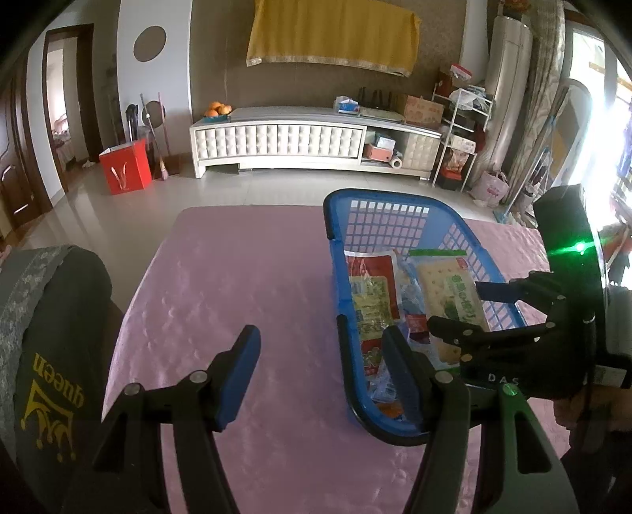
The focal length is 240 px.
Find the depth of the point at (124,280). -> 807 millimeters
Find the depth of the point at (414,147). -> 1416 millimeters
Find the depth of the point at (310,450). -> 184 millimeters
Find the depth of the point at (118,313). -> 465 millimeters
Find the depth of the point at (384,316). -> 247 millimeters
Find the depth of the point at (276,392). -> 225 millimeters
